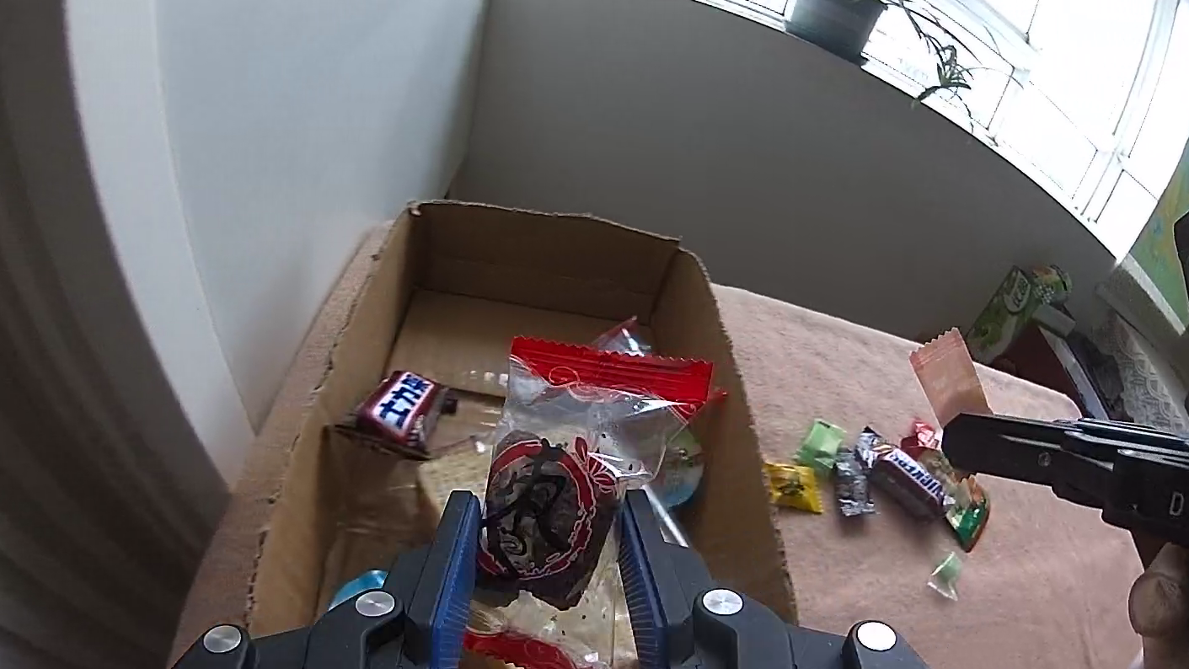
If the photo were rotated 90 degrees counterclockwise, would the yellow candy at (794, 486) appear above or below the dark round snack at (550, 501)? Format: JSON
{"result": "above"}
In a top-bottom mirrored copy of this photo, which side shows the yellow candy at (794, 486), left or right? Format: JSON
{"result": "right"}
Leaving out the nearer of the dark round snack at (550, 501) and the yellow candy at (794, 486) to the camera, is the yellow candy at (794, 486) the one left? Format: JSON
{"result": "yes"}
